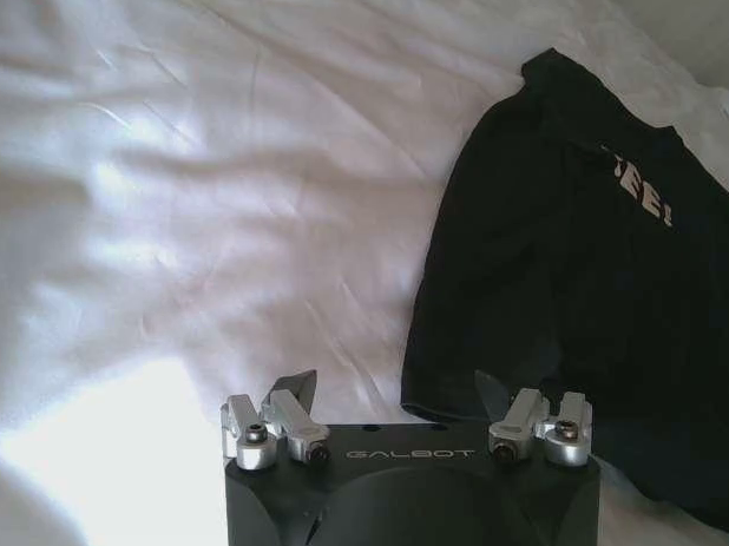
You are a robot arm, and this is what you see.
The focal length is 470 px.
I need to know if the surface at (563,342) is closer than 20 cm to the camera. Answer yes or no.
No.
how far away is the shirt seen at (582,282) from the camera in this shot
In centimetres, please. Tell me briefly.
38.9 cm from the camera.
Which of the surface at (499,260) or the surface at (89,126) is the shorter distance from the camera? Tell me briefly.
The surface at (89,126) is closest.
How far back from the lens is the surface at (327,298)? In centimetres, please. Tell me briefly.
I'd estimate 25.1 cm.
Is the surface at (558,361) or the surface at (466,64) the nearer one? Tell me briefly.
It looks like the surface at (558,361) is nearer.
